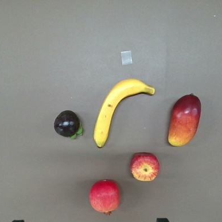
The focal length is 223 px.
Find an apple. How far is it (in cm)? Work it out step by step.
Location: (145, 167)
Edge pixels: (130, 167), (159, 167)
Apparent size = 159 - 130 = 29 px
Actual size ≈ 6.6 cm
Depth = focal length × actual size / apparent size = 223 × 6.6 / 29 = 50.8 cm
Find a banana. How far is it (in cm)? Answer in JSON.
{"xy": [113, 109], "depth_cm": 51.3}
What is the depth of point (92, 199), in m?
0.537
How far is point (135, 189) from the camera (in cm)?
57.7
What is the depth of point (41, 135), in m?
0.569
